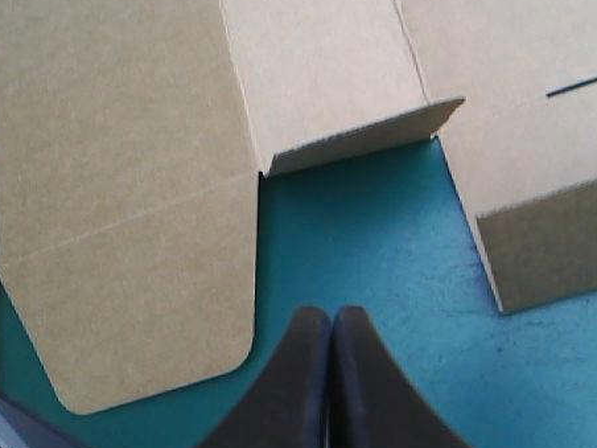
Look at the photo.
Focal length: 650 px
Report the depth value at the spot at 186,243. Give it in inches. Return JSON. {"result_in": 14.9}
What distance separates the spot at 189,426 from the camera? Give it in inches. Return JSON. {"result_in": 14.2}
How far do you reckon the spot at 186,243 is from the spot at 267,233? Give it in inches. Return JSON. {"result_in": 1.9}
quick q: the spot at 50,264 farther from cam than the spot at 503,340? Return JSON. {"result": true}
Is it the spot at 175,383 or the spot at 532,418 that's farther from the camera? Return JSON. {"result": "spot at 175,383"}
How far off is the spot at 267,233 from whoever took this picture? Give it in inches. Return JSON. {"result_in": 14.5}
